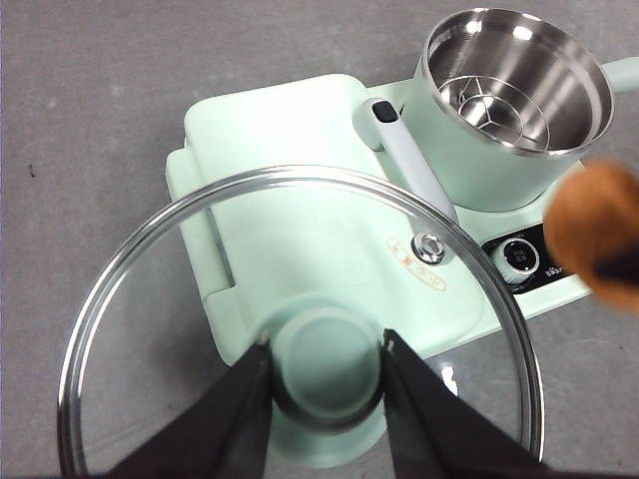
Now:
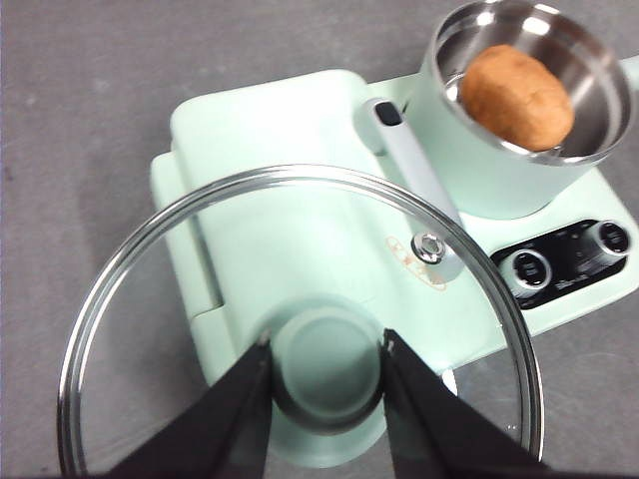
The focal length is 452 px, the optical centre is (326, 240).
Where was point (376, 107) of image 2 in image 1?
[374, 105]
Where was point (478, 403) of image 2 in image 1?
[474, 384]
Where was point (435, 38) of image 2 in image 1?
[427, 45]
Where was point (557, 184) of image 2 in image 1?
[544, 176]
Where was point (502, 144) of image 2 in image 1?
[493, 139]
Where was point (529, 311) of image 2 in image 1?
[520, 296]
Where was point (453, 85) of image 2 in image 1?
[446, 89]
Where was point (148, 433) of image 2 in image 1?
[163, 410]
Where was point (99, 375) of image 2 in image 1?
[117, 356]
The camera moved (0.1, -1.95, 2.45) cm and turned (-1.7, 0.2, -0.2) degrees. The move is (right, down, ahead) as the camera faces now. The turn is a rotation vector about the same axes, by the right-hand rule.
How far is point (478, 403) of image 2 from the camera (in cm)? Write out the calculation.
In image 1: (474, 384)
Lens distortion: small
With the camera's turn undone = (474, 384) rotated by (1.7, -0.2, 0.2) degrees = (470, 370)
Disparity in y = 370 − 403 = -33 px
Pixels from centre = 370 − 240 = 130 px
Depth = (focal length × move down − pixels from centre × move ahead) ÷ disparity = (452 × (-1.95) − 130 × 2.45) ÷ (-33) = (-881.4 − 318.5) ÷ (-33) = -1199.9 ÷ (-33) = 36.4 cm
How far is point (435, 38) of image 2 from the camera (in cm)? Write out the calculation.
In image 1: (427, 45)
Lens distortion: small
With the camera's turn undone = (427, 45) rotated by (1.7, -0.2, 0.2) degrees = (427, 29)
Disparity in y = 29 − 38 = -9 px, too small to triangulate
Depth ≈ 33.1 cm
